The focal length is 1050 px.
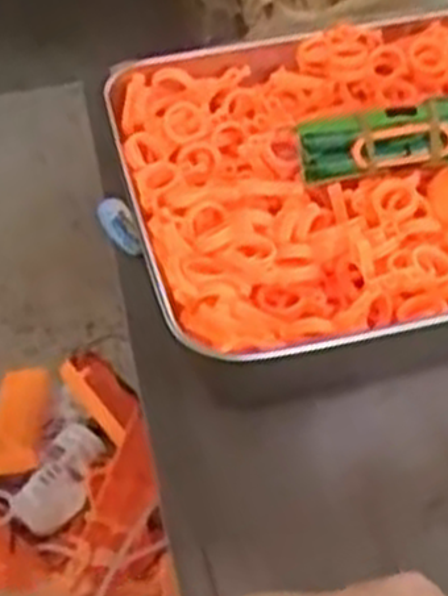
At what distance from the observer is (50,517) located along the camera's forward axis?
68.9cm

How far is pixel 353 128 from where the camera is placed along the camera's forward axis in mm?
542

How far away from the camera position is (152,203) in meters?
0.542

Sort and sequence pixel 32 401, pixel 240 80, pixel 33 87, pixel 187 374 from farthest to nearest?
1. pixel 33 87
2. pixel 32 401
3. pixel 240 80
4. pixel 187 374

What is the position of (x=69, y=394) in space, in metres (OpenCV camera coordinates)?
(-0.107, 0.067, 0.752)

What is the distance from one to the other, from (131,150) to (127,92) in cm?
4.0

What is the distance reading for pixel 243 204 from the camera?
0.537 m

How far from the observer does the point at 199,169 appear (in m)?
0.574

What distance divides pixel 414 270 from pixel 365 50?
0.596 ft

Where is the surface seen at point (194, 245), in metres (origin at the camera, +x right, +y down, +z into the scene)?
(-0.014, -0.026, 0.519)

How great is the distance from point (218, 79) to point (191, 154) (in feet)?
0.186

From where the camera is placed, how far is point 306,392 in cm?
50.4

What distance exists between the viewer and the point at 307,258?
51.5cm

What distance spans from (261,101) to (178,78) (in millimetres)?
50

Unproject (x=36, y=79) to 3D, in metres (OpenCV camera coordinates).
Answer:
(-0.332, -0.390, 1.890)

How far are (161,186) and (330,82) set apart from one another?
128mm

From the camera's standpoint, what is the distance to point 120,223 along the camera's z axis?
23.50 inches

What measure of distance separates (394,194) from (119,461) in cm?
25.4

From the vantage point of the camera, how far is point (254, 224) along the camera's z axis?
0.521m

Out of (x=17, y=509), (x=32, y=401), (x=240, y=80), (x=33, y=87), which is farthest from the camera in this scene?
(x=33, y=87)

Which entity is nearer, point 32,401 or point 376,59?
point 376,59

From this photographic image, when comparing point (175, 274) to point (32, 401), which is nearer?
point (175, 274)

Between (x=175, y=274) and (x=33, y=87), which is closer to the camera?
(x=175, y=274)
